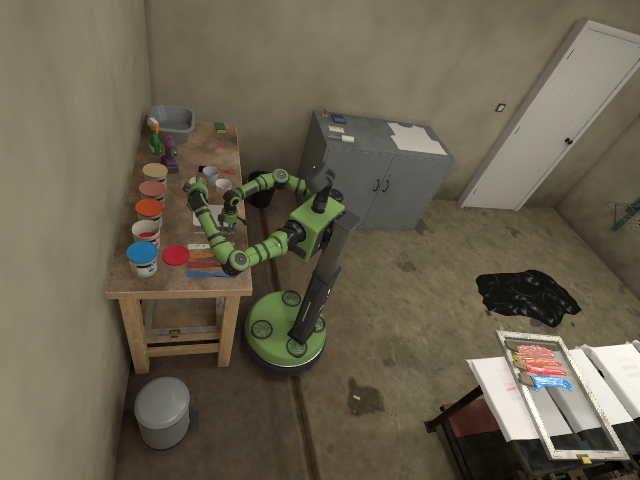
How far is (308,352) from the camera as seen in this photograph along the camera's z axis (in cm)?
228.7

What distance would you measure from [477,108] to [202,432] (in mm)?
3538

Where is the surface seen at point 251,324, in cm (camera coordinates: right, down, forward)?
(-43.8, 54.0, 232.1)

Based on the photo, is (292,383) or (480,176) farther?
(480,176)

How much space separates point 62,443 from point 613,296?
4827 millimetres

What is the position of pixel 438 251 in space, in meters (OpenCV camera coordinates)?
(1.202, 0.117, 3.681)

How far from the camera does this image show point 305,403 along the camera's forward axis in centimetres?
229.5

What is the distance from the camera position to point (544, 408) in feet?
5.870

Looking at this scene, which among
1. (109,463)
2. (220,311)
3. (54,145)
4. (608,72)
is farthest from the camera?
(608,72)

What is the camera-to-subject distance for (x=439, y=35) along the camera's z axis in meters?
2.926

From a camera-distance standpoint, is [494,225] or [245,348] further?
[494,225]

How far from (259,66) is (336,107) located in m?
0.748

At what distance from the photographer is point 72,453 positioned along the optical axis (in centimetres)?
117.8

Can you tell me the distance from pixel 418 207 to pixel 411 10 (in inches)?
65.04

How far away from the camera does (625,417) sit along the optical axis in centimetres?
187.6

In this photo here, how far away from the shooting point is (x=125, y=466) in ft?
6.065

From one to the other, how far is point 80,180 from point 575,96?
13.726 feet

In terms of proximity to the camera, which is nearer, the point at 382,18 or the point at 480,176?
the point at 382,18

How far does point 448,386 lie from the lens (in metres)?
2.636

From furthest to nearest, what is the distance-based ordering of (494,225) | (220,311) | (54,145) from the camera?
(494,225), (220,311), (54,145)

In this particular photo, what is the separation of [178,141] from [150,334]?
3.968 feet

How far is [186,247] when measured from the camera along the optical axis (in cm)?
180.0

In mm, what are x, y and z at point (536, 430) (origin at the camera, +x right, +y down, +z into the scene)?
(1011, 890, 1695)
